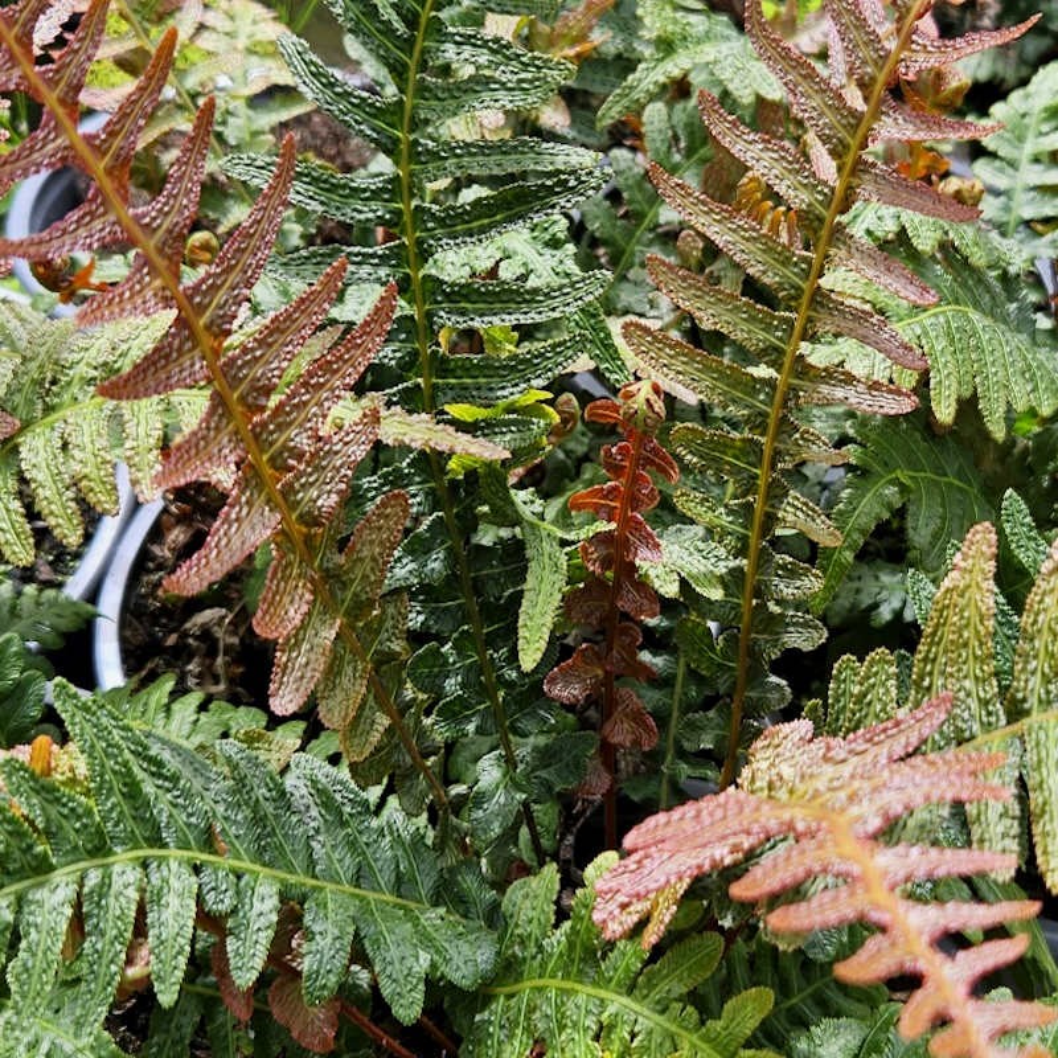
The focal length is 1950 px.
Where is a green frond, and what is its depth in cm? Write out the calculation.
Pixel: (901, 486)
Endpoints: (812, 601), (960, 447)
Apparent span = sqrt((960 - 812)^2 + (601 - 447)^2) = 214 px
Actual span ≈ 6.6 cm
Distance = focal length * actual span / apparent span = 1950 * 6.6 / 214 = 60.1 cm
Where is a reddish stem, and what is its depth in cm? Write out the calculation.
Pixel: (611, 636)
Endpoints: (607, 847), (631, 430)
Apparent span = sqrt((631 - 607)^2 + (847 - 430)^2) = 418 px
Actual span ≈ 11.4 cm
Distance = focal length * actual span / apparent span = 1950 * 11.4 / 418 = 53.2 cm
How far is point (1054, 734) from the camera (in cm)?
44.0
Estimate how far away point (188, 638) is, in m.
0.702
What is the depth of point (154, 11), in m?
0.741
